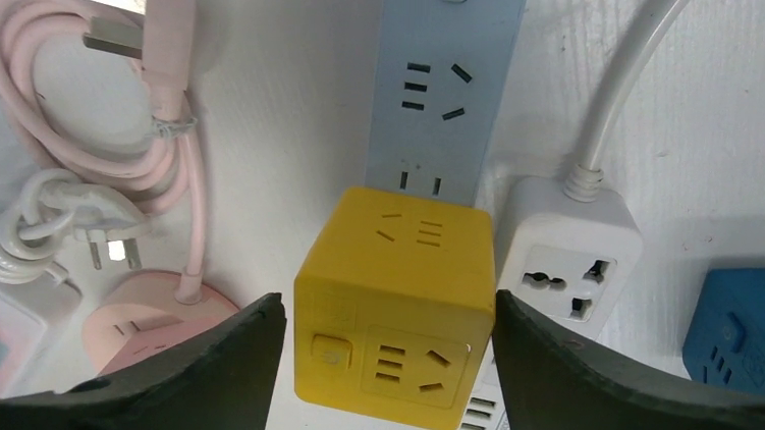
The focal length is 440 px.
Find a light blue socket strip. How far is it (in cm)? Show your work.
Position in the image: (447, 82)
Opposite edges: (375, 79), (499, 103)
Size in pixels = √((499 - 375)² + (103 - 79)²) = 126 px
Actual size ≈ 4.3 cm
Distance = focal length · actual size / size in pixels = 440 · 4.3 / 126 = 15.0 cm
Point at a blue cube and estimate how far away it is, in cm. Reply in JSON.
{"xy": [764, 330], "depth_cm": 15.9}
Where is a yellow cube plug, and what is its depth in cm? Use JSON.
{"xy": [396, 297], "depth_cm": 12.3}
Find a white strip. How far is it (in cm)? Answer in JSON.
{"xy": [568, 255], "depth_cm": 16.9}
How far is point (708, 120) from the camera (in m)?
0.163
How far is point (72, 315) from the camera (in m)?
0.283
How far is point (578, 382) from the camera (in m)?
0.081
